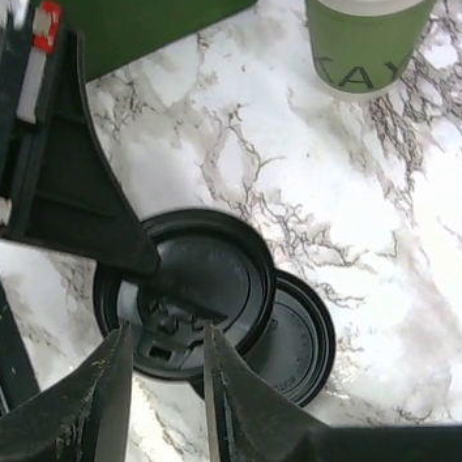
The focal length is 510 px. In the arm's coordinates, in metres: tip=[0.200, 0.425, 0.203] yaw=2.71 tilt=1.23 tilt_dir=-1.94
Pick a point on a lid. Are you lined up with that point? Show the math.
Lid: pixel (217, 278)
Spot straight below the gripper: (236, 406)
Error right in the image ≈ 0.002 m
Error up in the image ≈ 0.055 m
Image right, in the arm's axes = (cos(yaw), sin(yaw)) = (cos(2.71), sin(2.71)) = (-0.908, 0.418)
Image up, in the arm's axes = (-sin(yaw), cos(yaw)) = (-0.418, -0.908)
Move = error right × image right + error up × image up = 0.002 × (-0.908, 0.418) + 0.055 × (-0.418, -0.908) = (-0.025, -0.049) m
New position = tip + move = (0.200, 0.425) + (-0.025, -0.049) = (0.175, 0.376) m
Distance to move = √((-0.025)² + (-0.049)²) = 0.055 m
Lined up (within 0.02 m)? 0.055 ≥ 0.02, so no
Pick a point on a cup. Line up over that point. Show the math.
Cup: pixel (364, 37)
Spot straight below the gripper: (236, 406)
Error right in the image ≈ 0.093 m
Error up in the image ≈ 0.195 m
Image right, in the arm's axes = (cos(yaw), sin(yaw)) = (cos(2.71), sin(2.71)) = (-0.908, 0.418)
Image up, in the arm's axes = (-sin(yaw), cos(yaw)) = (-0.418, -0.908)
Move = error right × image right + error up × image up = 0.093 × (-0.908, 0.418) + 0.195 × (-0.418, -0.908) = (-0.166, -0.138) m
New position = tip + move = (0.200, 0.425) + (-0.166, -0.138) = (0.034, 0.287) m
Distance to move = √((-0.166)² + (-0.138)²) = 0.216 m
Lined up before the move (within 0.02 m)? 0.216 ≥ 0.02, so no
